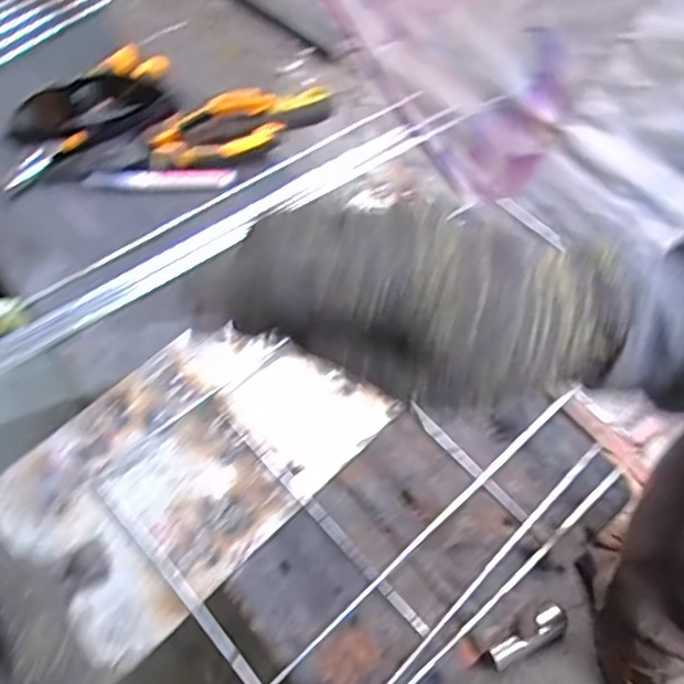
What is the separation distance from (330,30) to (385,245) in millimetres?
1165

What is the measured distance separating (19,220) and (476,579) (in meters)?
0.45

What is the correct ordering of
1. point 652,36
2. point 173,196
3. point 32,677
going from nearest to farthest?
point 32,677 → point 173,196 → point 652,36

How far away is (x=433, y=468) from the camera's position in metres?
0.46

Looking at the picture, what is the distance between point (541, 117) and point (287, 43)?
2.257 ft

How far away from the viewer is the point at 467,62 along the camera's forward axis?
98.6cm

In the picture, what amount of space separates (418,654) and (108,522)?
0.696 ft

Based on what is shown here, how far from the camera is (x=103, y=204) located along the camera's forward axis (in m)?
0.56

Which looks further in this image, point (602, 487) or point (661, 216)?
point (661, 216)

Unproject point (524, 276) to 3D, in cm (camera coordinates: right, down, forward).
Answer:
(6.7, -2.4, 24.8)

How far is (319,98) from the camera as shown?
23.53 inches

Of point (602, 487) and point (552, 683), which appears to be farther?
point (552, 683)

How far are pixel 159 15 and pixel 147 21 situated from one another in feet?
0.09

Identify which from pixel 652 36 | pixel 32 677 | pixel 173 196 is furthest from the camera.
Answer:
pixel 652 36

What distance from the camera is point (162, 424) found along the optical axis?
469 millimetres

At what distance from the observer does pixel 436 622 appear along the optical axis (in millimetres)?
401

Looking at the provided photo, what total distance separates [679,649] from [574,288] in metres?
0.52

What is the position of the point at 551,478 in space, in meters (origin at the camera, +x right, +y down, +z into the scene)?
(0.139, 0.090, 0.446)

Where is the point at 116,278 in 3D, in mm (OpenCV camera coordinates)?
(-176, -50, 526)

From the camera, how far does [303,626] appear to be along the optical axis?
405 mm

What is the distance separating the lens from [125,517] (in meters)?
0.43

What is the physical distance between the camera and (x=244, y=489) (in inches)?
17.60

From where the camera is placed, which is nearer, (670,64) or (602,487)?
(602,487)
